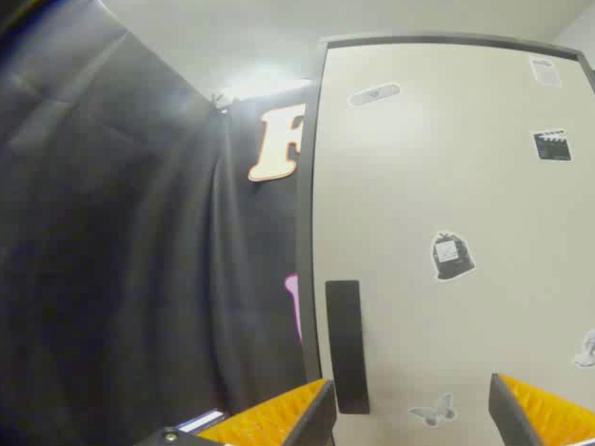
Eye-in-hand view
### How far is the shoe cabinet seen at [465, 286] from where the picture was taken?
23.4 centimeters

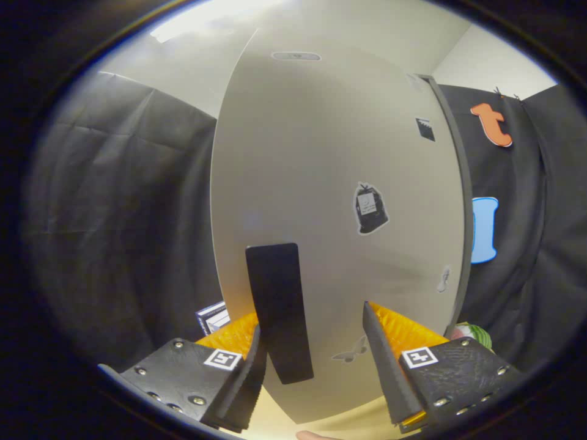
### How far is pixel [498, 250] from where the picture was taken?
50.9 centimeters

